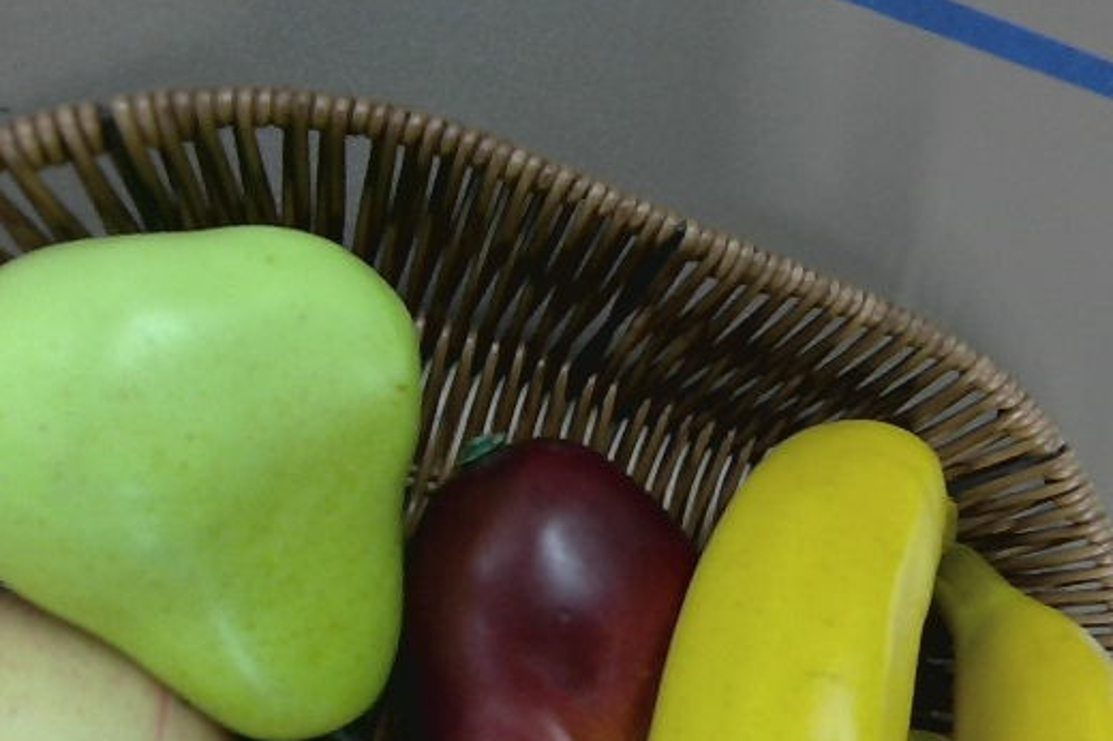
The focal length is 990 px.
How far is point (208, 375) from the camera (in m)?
0.145
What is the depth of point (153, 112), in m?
0.167
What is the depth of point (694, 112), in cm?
24.2
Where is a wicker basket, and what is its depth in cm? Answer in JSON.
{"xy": [589, 315], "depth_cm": 21.3}
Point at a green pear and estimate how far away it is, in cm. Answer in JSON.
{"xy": [204, 395], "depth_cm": 14.4}
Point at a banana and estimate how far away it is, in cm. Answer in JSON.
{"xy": [780, 722], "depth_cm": 14.8}
